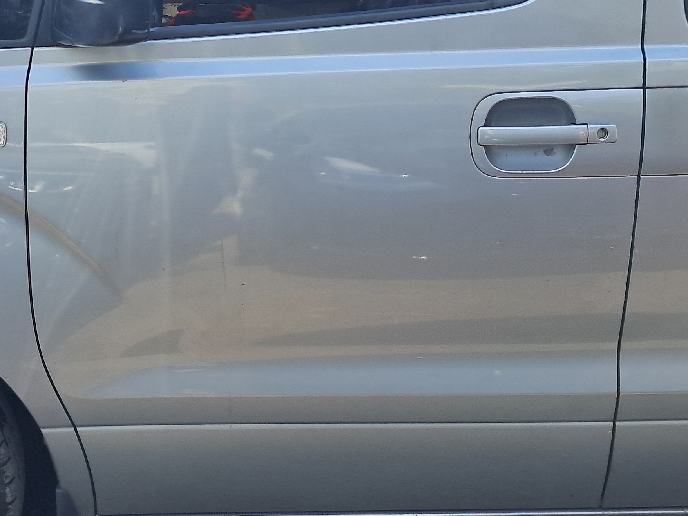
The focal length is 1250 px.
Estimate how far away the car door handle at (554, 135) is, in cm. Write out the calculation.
Edges: (476, 137), (616, 134)
Real span ≈ 23.9 cm
Span in pixels = √((616 - 476)² + (137 - 134)²) = 140 px
Depth = focal length · real span / span in pixels = 1250 · 23.9 / 140 = 213.4 cm
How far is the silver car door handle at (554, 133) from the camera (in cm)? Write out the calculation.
Edges: (476, 137), (616, 133)
Real span ≈ 23.9 cm
Span in pixels = √((616 - 476)² + (137 - 133)²) = 140 px
Depth = focal length · real span / span in pixels = 1250 · 23.9 / 140 = 213.4 cm
